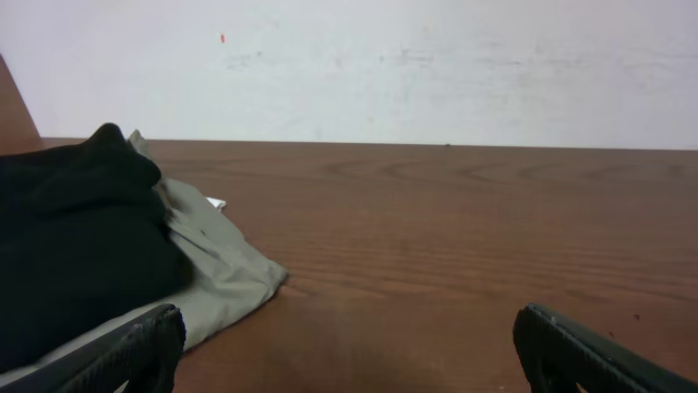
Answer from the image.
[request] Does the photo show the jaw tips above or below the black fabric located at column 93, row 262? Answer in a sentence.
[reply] In the photo, the jaw tips are below the black fabric located at column 93, row 262.
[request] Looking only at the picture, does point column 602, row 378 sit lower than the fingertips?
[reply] Yes.
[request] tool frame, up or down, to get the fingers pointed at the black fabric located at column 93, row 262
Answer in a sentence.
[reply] In gripper coordinates, the vertical direction toward the black fabric located at column 93, row 262 is down.
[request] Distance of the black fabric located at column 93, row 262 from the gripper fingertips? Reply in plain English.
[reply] Around 22.8 cm to the black fabric located at column 93, row 262.
